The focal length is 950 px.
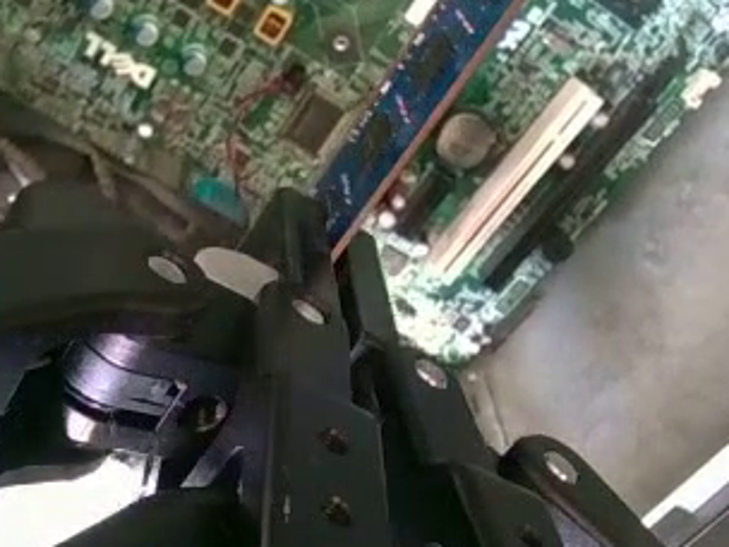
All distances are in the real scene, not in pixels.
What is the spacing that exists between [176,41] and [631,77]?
6.24 inches

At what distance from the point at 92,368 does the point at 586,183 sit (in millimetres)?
279

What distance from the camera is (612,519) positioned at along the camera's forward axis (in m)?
0.114

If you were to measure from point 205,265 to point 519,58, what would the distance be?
233 mm

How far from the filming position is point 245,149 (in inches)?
13.50

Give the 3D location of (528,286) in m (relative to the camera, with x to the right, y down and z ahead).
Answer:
(0.064, 0.005, 0.382)

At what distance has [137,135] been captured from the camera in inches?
13.23

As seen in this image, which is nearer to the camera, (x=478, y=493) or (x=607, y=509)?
(x=478, y=493)

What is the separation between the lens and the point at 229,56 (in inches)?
12.77

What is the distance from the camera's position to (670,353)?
306mm

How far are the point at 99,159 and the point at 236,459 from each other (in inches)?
8.17

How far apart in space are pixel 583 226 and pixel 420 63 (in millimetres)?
232

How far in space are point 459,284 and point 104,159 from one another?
0.505 feet

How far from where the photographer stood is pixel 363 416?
0.098m

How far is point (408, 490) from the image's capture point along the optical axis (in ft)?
0.342

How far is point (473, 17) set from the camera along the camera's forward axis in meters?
0.145

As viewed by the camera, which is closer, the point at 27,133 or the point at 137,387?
the point at 137,387

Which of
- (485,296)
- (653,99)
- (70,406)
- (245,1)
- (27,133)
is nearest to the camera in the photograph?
(70,406)

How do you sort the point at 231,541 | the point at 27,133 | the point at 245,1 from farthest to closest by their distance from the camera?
1. the point at 245,1
2. the point at 27,133
3. the point at 231,541

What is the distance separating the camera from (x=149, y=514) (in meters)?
0.080

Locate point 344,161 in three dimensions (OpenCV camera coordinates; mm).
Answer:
(-4, -19, 159)

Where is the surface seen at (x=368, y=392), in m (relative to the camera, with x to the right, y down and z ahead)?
(0.000, 0.015, 0.122)
